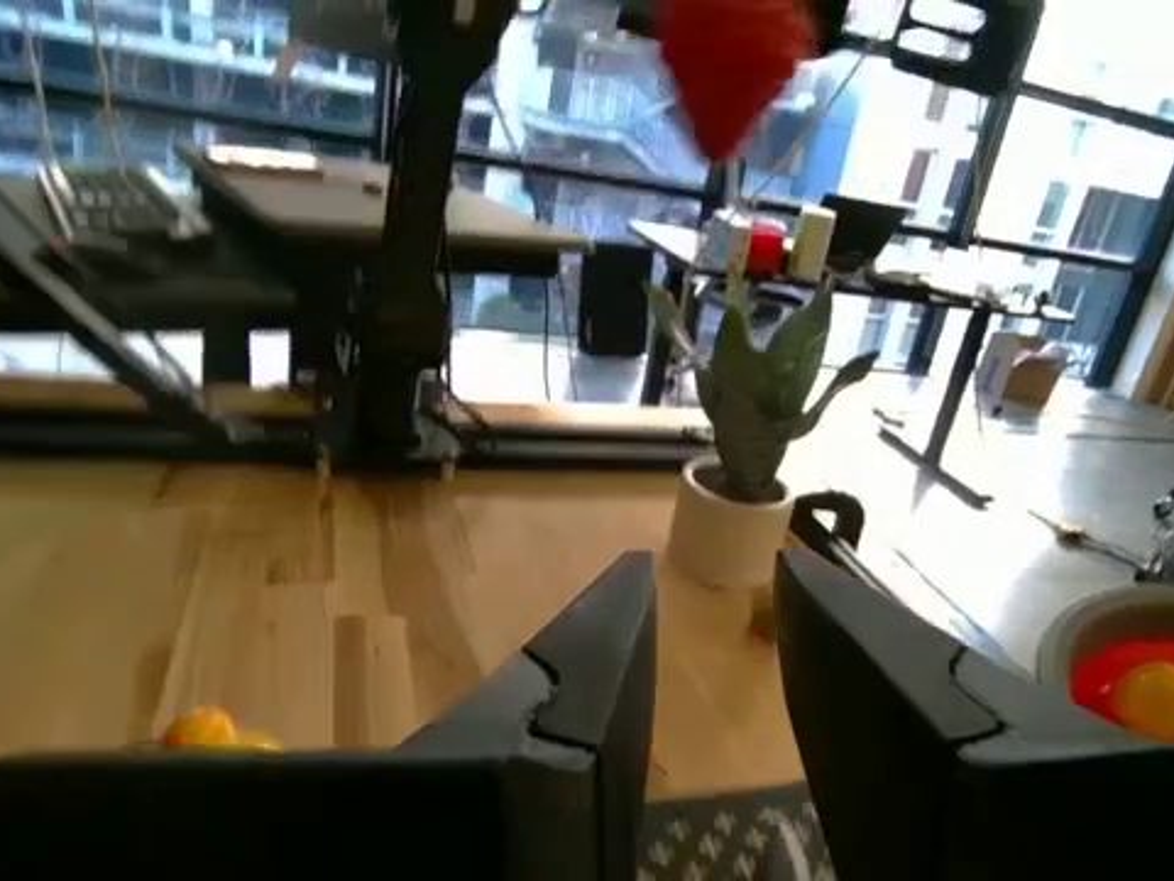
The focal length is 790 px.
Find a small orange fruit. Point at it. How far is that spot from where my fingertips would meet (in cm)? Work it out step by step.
Where the fingertips would meet: at (728, 574), depth ≈ 10.9 cm
Small orange fruit: at (204, 730), depth ≈ 37.5 cm
Ahead = object depth - fingertip depth = 37.5 - 10.9 = 26.6 cm
Right of the fingertips ≈ -22.5 cm
Down from the fingertips ≈ 12.1 cm
Distance = sqrt(ahead^2 + right^2 + down^2) = sqrt(26.6^2 + (-22.5)^2 + 12.1^2) = 36.9 cm
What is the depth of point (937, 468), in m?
3.456
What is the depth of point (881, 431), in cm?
378.1
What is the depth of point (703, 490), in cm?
62.3
